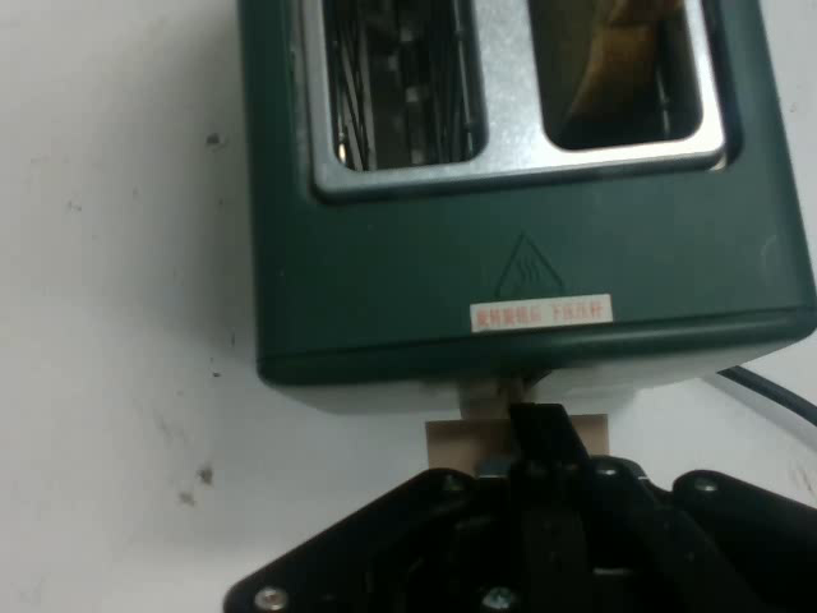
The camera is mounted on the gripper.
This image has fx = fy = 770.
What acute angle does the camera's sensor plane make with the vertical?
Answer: 78 deg
